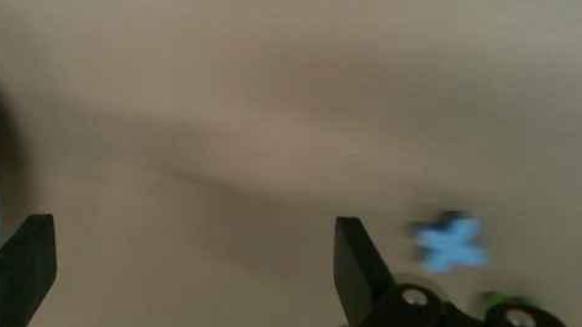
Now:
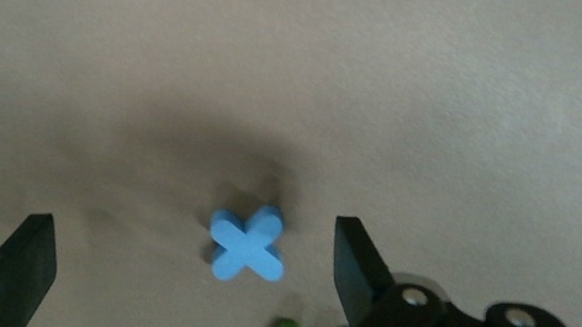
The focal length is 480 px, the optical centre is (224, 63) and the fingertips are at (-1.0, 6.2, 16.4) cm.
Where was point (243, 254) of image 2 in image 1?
[451, 250]
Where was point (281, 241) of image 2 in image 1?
[483, 236]
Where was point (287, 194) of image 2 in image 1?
[475, 204]
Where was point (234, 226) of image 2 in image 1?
[439, 232]
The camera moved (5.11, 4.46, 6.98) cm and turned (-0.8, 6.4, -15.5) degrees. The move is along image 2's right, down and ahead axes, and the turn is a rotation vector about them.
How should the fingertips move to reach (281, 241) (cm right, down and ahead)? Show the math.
Match in image 1: (483, 236)
Lens distortion: small
Without the rotation = (483, 236) rotated by (0.8, -6.4, 15.5) degrees = (366, 273)
Shift in x = 366 − 281 = 85 px
Pixels from centre = 366 − 224 = 142 px
Depth = (focal length × move right − pixels from centre × move ahead) / shift = (480 × 5.11 − 142 × 6.98) / 85 = (2452.8 − 991.16) / 85 = 1461.64 / 85 = 17.2 cm
Right of the camera = (x − centre x) × depth / focal length = (281 − 224) × 17.2 / 480 = 2.0 cm
Down from the camera = (y − centre y) × depth / focal length = (241 − 63) × 17.2 / 480 = 6.4 cm
Offset = (right, down, depth) − fingertips = (2.0, 6.4, 17.2) − (-1.0, 6.2, 16.4) = (3.0, 0.2, 0.8) cm
If I closed now, would that point be between the fingertips? maybe
